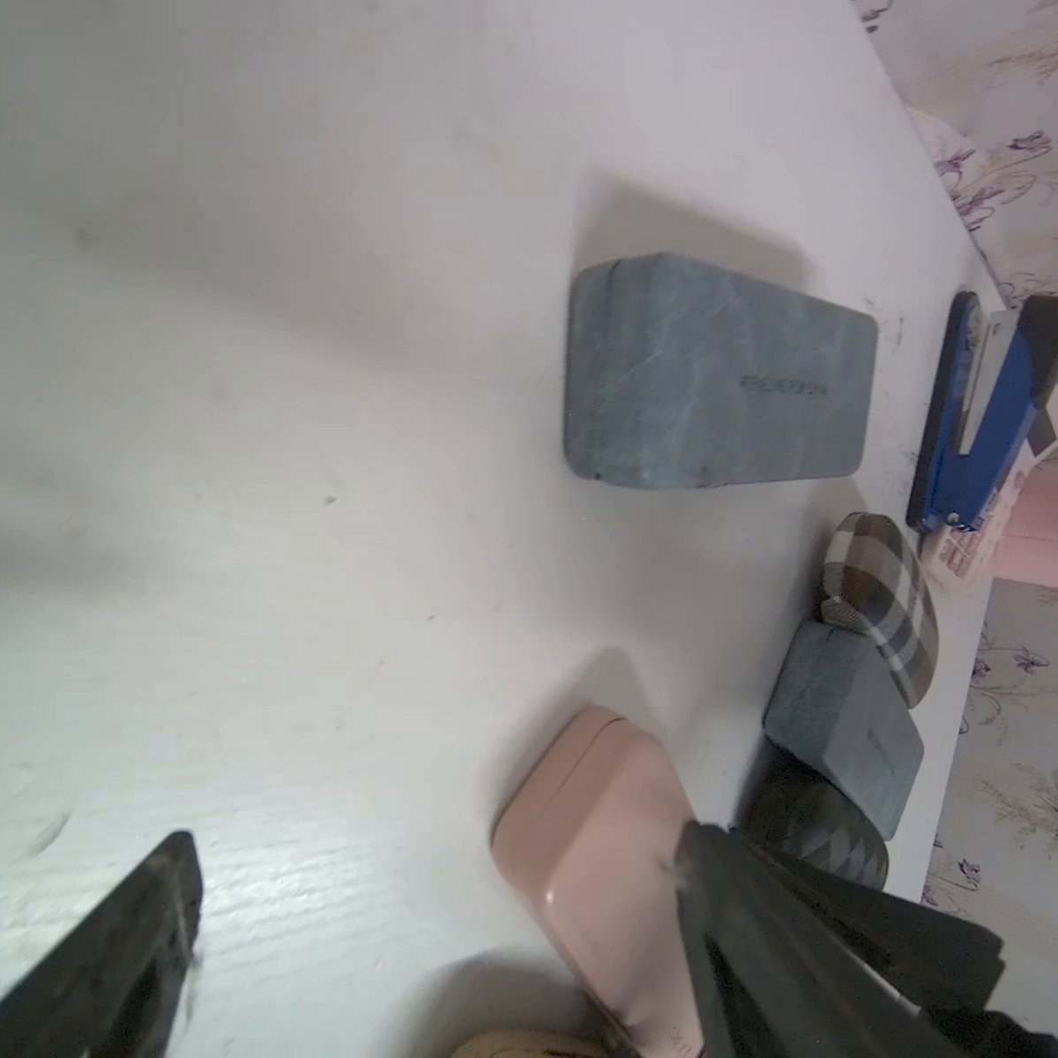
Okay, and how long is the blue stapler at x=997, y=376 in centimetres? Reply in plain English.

around 13.9 cm

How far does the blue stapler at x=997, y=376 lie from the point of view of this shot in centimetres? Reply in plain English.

Close to 38.9 cm.

